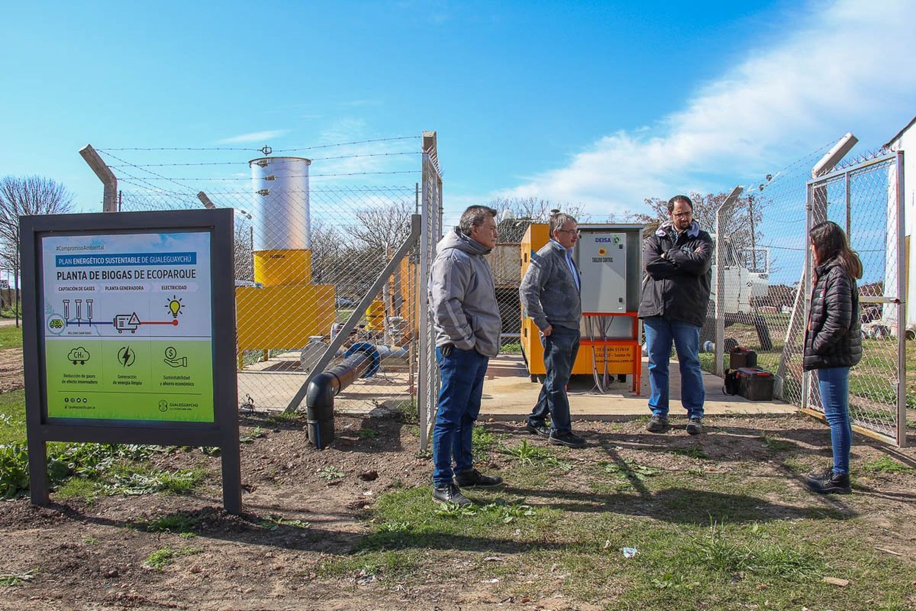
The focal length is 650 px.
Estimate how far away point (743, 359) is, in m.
7.738
